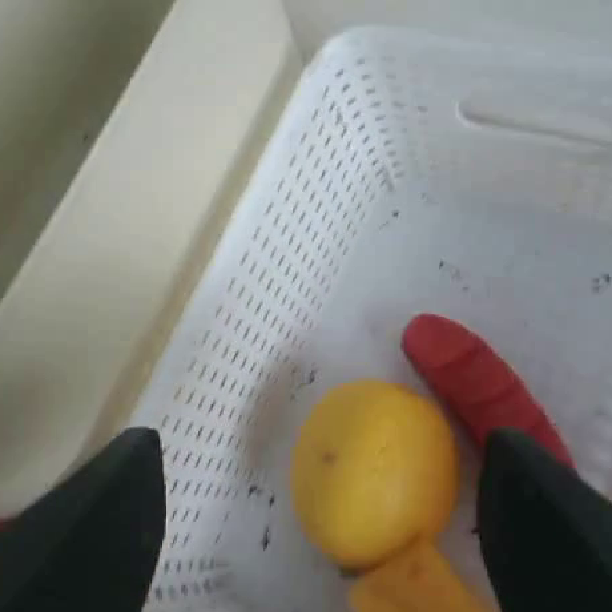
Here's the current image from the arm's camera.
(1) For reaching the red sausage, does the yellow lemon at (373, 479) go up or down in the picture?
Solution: up
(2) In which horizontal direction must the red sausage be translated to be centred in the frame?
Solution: left
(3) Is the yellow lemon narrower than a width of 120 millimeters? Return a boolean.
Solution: true
